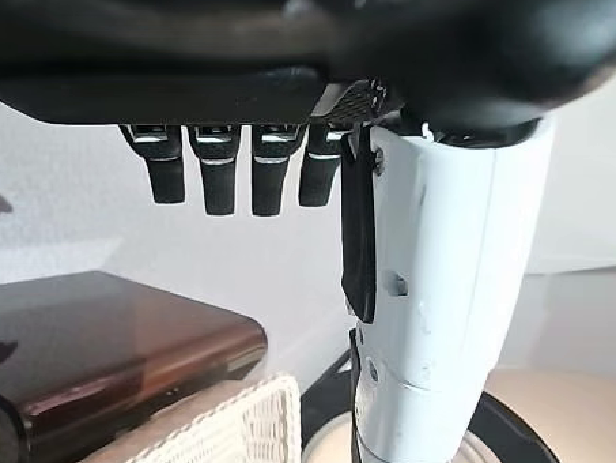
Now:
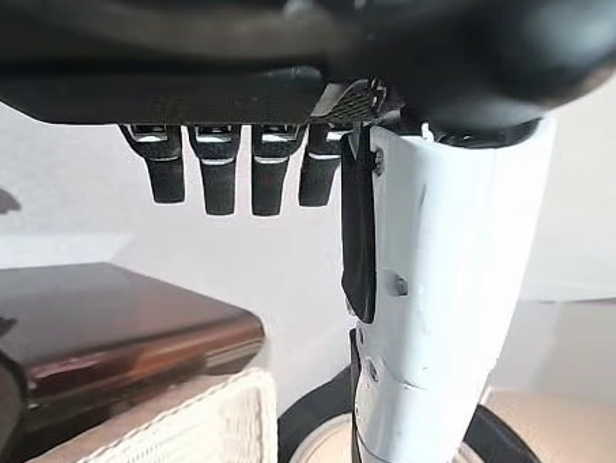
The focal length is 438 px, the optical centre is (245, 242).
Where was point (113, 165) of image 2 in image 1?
[98, 170]
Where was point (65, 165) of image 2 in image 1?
[48, 174]
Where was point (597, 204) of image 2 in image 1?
[583, 177]
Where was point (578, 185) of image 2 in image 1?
[564, 159]
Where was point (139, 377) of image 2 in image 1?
[140, 401]
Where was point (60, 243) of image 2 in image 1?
[49, 254]
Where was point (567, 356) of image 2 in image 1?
[561, 329]
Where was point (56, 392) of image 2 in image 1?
[56, 427]
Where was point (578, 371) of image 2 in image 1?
[572, 343]
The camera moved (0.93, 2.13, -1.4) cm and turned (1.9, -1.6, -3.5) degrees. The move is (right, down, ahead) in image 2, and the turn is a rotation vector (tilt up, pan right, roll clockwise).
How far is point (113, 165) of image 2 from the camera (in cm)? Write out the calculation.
Match in image 1: (98, 170)
Lens distortion: small
Corrected for the turn = (98, 170) rotated by (-1.9, 1.6, 3.5) degrees = (116, 177)
Shift in y = 177 − 165 = 12 px
Pixels from centre = 177 − 242 = -65 px
Depth = (focal length × move down − pixels from centre × move ahead) ÷ shift = (438 × 2.13 − (-65) × (-1.4)) ÷ 12 = (932.94 − 91) ÷ 12 = 841.94 ÷ 12 = 70.2 cm
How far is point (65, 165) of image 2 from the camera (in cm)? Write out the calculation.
Match in image 1: (48, 174)
Lens distortion: small
Corrected for the turn = (48, 174) rotated by (-1.9, 1.6, 3.5) degrees = (67, 178)
Shift in y = 178 − 165 = 13 px
Pixels from centre = 178 − 242 = -64 px
Depth = (focal length × move down − pixels from centre × move ahead) ÷ shift = (438 × 2.13 − (-64) × (-1.4)) ÷ 13 = (932.94 − 89.6) ÷ 13 = 843.34 ÷ 13 = 64.9 cm
